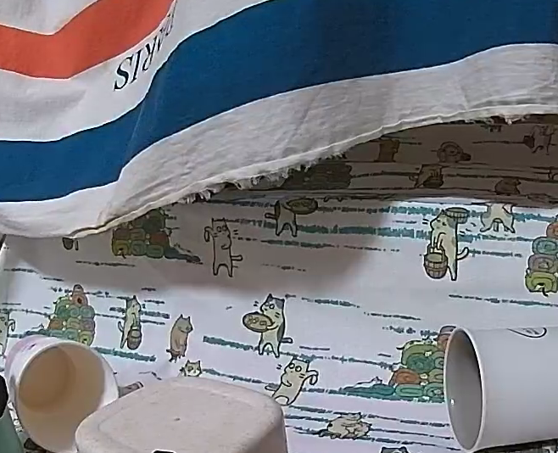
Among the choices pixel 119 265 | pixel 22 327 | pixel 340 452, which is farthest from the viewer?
pixel 22 327

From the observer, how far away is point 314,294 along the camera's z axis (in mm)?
429

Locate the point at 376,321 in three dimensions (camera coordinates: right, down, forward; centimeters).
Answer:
(7.7, 7.5, 40.6)

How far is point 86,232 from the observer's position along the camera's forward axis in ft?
1.43

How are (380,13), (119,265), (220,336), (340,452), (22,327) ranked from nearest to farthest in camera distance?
(340,452)
(380,13)
(220,336)
(119,265)
(22,327)

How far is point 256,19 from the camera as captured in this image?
1.061 ft

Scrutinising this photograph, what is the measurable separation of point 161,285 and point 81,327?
12.1 centimetres

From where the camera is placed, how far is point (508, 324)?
35.7 centimetres

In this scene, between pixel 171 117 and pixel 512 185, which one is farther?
pixel 512 185

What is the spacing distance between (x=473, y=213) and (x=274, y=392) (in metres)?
0.21

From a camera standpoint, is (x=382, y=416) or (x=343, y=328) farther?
(x=343, y=328)

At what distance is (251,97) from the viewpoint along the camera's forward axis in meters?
0.33

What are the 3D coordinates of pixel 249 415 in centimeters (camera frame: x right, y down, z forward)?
(-1.1, 6.2, 16.6)

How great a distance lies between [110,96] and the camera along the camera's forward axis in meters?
0.47

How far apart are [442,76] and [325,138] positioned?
9.5 cm

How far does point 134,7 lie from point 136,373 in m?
0.34

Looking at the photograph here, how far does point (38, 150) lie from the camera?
49.2 cm

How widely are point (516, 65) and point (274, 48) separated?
0.15m

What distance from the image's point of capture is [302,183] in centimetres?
51.0

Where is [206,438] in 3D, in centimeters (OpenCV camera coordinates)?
(-2.5, 6.5, 15.4)

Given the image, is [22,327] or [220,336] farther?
[22,327]

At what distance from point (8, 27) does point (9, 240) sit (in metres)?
0.24

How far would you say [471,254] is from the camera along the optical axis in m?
0.37
